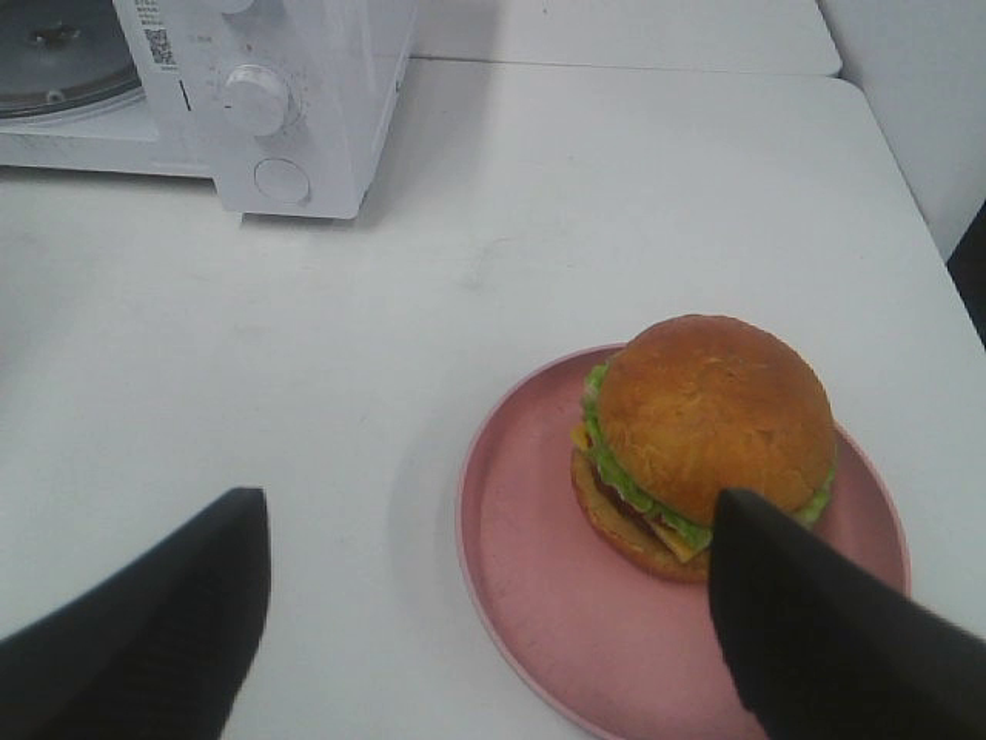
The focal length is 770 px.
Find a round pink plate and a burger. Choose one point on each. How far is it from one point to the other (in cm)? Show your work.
Round pink plate: pixel (532, 572), depth: about 36.3 cm
Burger: pixel (707, 440), depth: about 28.7 cm
Difference in the image plane: about 9.5 cm
Depth difference = 36.3 - 28.7 = 7.6 cm
Straight-line distance = sqrt(difference in the image plane^2 + depth difference^2) = sqrt(9.5^2 + 7.6^2) = 12.2 cm
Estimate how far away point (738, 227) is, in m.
0.548
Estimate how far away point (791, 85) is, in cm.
67.7
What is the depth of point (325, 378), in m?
0.451
